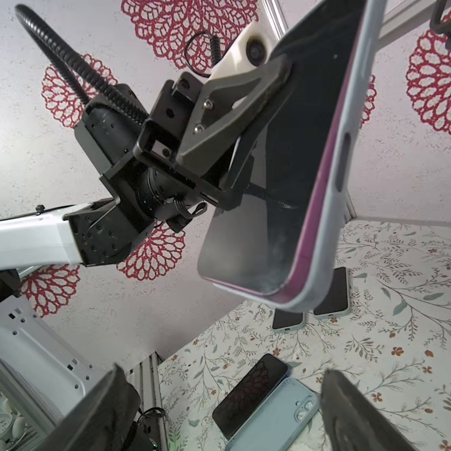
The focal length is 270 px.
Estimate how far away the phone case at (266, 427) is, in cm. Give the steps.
Physical span ≈ 7.3 cm
Endpoints: (251, 416), (289, 446)
Apparent span = √((289 − 251)² + (446 − 416)²) = 48 px
Distance from the camera = focal length × physical span / apparent span = 270 × 7.3 / 48 = 41.1 cm
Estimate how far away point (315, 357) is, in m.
0.47
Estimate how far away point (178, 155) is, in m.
0.18
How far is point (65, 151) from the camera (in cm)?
64.6
